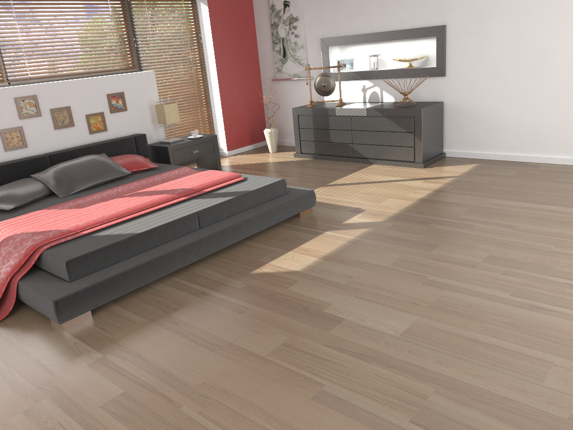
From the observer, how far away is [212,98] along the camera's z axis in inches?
258

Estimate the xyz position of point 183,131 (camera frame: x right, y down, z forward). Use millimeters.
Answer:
(-1304, -1056, 6303)

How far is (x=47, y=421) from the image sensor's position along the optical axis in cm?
195

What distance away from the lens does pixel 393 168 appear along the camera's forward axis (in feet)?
17.1

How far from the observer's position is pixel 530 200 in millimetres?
3869

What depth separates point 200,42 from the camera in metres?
6.31

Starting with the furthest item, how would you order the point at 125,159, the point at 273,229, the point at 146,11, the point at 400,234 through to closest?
the point at 146,11, the point at 125,159, the point at 273,229, the point at 400,234

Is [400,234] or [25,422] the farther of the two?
[400,234]

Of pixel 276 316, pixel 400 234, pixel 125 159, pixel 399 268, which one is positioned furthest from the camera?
pixel 125 159

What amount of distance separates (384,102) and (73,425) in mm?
4714

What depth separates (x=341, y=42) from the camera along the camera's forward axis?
5.93 meters

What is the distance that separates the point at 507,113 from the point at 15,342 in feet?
15.2

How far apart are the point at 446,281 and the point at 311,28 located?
4.38 metres

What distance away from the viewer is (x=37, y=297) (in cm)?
266

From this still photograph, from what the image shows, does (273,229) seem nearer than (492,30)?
Yes

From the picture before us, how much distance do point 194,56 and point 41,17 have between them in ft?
6.13

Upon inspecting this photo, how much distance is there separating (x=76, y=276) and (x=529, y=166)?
4.15 m

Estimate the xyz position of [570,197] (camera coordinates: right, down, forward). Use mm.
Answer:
(2199, -137, 3843)

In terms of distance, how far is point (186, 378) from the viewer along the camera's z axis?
2.12 metres

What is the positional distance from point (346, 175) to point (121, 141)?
2.36m

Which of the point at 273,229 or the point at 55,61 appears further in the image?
the point at 55,61

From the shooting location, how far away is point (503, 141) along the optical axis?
16.6ft

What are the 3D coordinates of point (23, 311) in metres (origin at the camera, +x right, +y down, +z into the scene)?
(-1.52, 0.56, 2.87)
